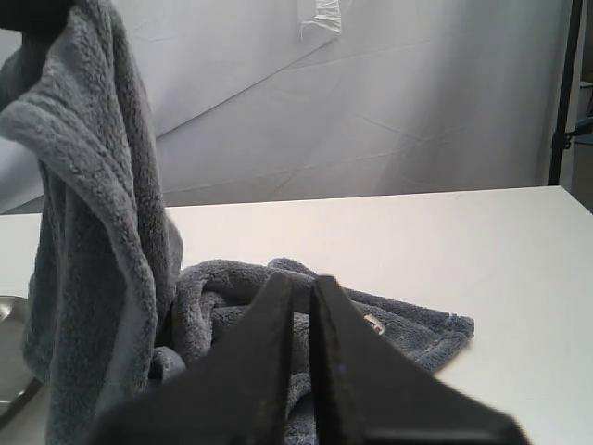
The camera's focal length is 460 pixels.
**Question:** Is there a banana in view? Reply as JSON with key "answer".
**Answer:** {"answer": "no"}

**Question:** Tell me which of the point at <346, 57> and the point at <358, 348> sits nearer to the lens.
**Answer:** point at <358, 348>

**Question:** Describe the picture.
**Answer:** Dark gripper fingers reach over a white table with crumpled grey cloth on it, with more grey cloth raised at the left and a pale sheet behind.

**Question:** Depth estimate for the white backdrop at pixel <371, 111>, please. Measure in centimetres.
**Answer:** 75.0

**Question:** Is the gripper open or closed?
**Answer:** Nearly closed

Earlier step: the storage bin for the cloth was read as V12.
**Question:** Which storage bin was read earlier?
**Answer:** V12

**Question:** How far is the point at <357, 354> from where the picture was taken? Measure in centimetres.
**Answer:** 7.7

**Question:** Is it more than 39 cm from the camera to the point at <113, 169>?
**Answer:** no

